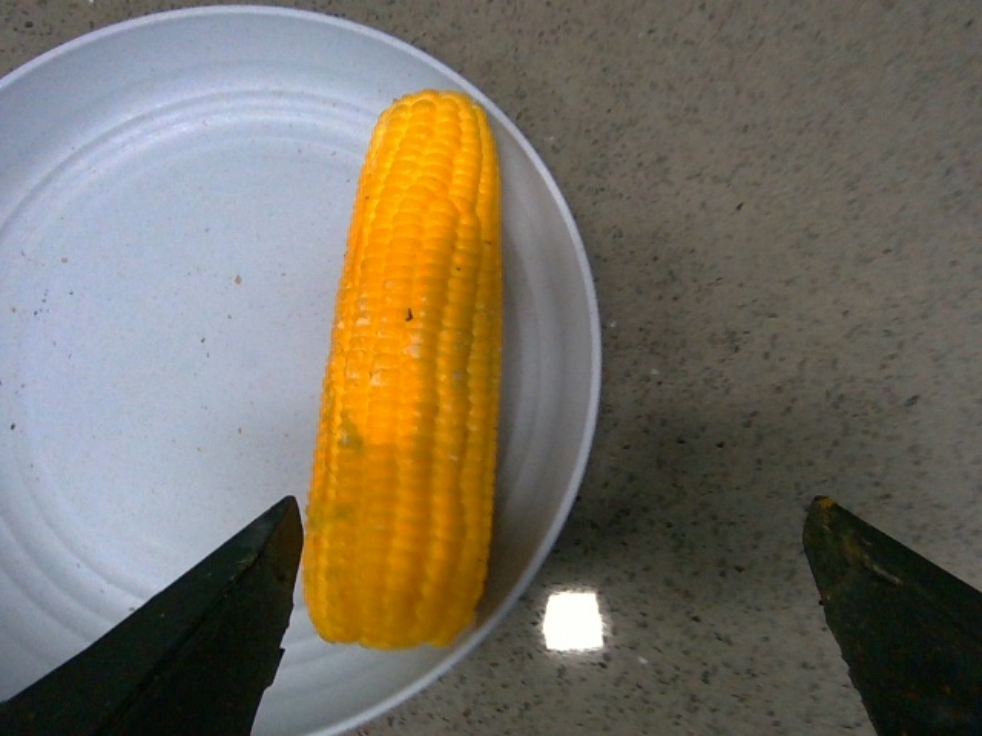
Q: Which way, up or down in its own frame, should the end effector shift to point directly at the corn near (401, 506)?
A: Move down.
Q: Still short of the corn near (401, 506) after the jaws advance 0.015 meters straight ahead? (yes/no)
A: yes
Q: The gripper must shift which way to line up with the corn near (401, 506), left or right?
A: Pretty sure it's left.
